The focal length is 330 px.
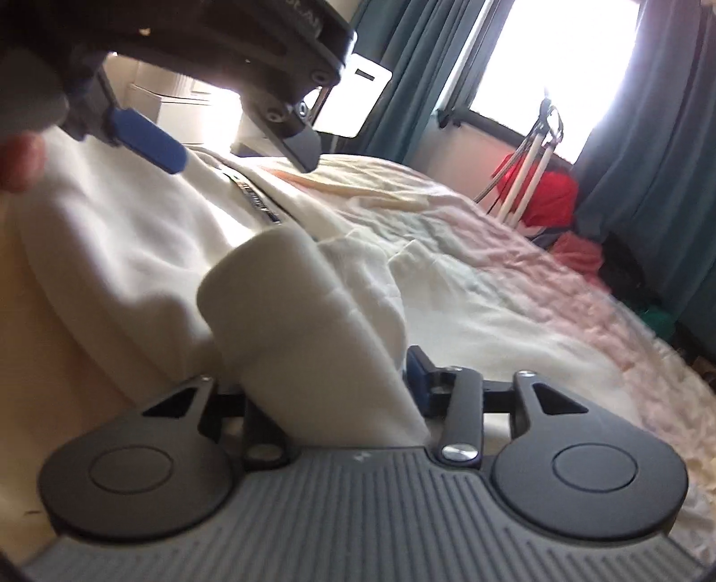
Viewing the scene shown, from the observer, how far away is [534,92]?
145.8cm

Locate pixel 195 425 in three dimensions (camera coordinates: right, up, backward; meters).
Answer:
(-0.037, -0.033, -0.061)

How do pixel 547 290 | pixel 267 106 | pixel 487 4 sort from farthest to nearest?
1. pixel 487 4
2. pixel 547 290
3. pixel 267 106

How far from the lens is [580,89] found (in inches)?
51.24

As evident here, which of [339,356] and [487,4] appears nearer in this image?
[339,356]

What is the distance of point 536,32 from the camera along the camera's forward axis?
1.329 m

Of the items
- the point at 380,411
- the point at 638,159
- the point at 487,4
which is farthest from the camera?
the point at 487,4

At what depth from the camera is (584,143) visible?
49.99 inches

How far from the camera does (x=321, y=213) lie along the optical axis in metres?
0.313

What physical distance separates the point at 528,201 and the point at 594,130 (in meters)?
0.572

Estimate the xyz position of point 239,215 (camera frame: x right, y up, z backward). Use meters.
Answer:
(-0.108, 0.053, -0.269)

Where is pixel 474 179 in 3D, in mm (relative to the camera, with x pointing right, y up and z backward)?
(585, 530, -1681)

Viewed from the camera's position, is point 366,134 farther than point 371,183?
Yes

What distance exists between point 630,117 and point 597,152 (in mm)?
296

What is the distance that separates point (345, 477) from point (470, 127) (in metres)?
1.882

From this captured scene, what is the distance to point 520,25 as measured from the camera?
4.480 ft

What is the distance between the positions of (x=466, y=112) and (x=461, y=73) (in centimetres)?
26.0

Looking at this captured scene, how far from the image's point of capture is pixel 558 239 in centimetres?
129.9

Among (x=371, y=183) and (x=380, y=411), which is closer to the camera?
(x=380, y=411)

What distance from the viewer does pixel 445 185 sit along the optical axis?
69.48 inches

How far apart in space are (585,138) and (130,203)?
184.8cm

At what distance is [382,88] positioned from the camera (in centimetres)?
133.4

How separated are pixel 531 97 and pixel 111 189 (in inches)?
76.35
